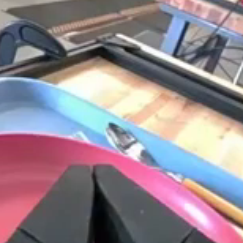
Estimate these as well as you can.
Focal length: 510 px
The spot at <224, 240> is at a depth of 40.5cm.
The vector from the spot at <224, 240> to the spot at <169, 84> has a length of 42.8cm.
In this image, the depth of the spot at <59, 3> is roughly 455.0cm.
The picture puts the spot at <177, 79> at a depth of 80.9cm.
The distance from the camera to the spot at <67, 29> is 399.6cm.
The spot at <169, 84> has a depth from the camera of 80.7cm.
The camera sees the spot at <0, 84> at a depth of 54.1cm.
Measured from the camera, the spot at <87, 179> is 9.7cm away.
